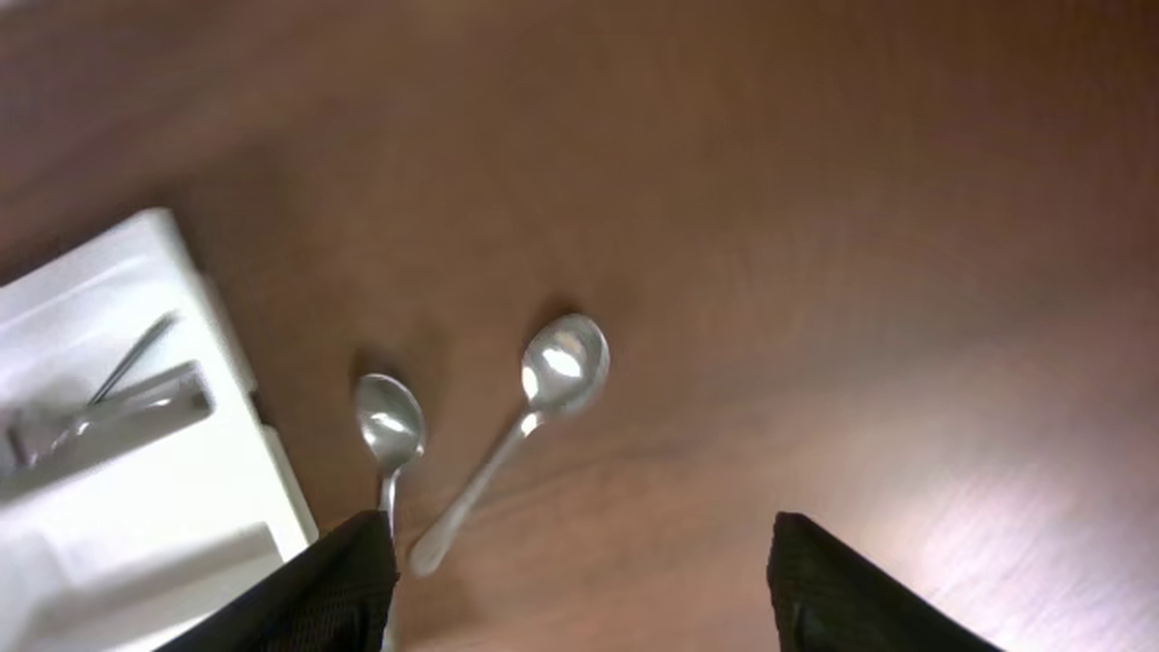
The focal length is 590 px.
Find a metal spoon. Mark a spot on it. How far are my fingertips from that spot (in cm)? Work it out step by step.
Where the fingertips would meet: pixel (573, 539), depth ~ 9.5 cm
Metal spoon: pixel (565, 355), depth ~ 33.2 cm
Ahead = object depth - fingertip depth = 33.2 - 9.5 = 23.7 cm
Right of the fingertips ~ -0.5 cm
Down from the fingertips ~ -1.7 cm
Distance = sqrt(ahead**2 + right**2 + down**2) = sqrt(23.7**2 + (-0.5)**2 + (-1.7)**2) = 23.8 cm
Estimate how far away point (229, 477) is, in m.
0.372
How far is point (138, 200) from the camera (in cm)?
36.6
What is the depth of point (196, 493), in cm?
37.7
